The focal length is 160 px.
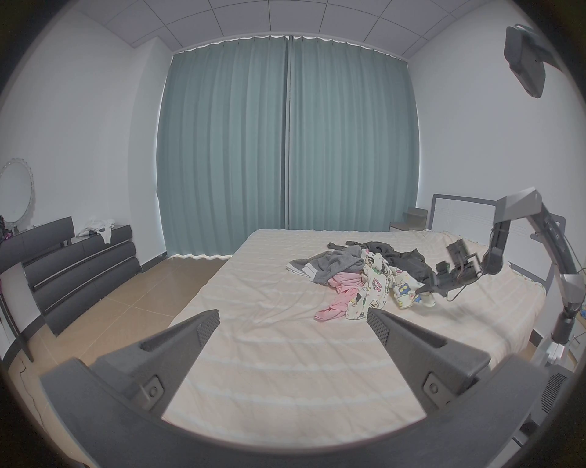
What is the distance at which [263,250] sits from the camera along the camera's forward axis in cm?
96.6

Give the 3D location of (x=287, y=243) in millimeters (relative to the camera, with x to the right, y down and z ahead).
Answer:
(-35, 64, 1111)

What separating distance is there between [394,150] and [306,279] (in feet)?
6.356

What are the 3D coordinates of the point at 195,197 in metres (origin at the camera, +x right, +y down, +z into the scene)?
(-1.116, -0.420, 1.622)

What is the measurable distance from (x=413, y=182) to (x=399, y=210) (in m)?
0.424

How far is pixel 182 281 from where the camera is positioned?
1.305 m

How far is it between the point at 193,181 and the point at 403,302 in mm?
2055

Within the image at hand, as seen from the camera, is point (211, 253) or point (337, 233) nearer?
point (337, 233)

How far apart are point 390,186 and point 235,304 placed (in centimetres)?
203.9

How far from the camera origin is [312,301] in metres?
0.506

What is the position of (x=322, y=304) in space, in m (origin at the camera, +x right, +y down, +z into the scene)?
(0.100, 0.231, 0.486)

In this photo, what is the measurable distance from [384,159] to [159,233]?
2.902 meters

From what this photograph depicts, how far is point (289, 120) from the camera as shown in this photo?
1434 mm

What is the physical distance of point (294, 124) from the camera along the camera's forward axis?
4.786ft

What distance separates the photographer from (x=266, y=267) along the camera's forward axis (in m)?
0.753

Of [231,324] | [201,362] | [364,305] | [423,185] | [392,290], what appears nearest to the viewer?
[201,362]

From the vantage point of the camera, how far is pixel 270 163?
156.2cm

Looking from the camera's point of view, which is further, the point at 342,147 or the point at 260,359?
the point at 342,147

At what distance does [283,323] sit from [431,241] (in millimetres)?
1359

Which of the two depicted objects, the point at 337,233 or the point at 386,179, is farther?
the point at 386,179

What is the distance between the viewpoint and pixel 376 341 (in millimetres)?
326

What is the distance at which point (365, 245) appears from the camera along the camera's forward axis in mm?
1010

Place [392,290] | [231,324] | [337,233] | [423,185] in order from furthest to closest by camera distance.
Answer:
[423,185]
[337,233]
[392,290]
[231,324]
